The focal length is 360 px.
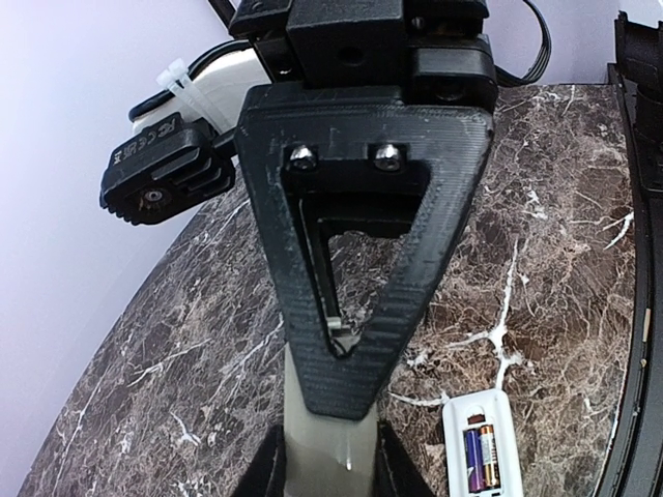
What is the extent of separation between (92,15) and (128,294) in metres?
0.563

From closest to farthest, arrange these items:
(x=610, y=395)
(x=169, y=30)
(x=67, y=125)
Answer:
(x=610, y=395), (x=67, y=125), (x=169, y=30)

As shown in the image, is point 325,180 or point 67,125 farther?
point 67,125

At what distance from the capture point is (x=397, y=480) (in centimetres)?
6.2

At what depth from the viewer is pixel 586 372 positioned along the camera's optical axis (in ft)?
0.656

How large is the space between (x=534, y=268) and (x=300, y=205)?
10.44 inches

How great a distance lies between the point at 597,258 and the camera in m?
0.247

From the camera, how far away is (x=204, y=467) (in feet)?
0.982

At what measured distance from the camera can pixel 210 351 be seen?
0.405 metres

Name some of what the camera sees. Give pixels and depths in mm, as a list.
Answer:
- flat white cover [326, 440]: 78 mm

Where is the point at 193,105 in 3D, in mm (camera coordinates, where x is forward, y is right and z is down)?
(129, -52, -59)

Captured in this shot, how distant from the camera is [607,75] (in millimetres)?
404

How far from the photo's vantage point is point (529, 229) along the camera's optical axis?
0.993 ft

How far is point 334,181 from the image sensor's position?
0.302ft

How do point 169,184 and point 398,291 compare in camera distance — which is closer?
point 398,291

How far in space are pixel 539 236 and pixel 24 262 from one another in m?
0.744

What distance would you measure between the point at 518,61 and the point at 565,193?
32.5cm

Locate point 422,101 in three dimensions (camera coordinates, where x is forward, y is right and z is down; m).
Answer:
(0.081, 0.025, -0.037)
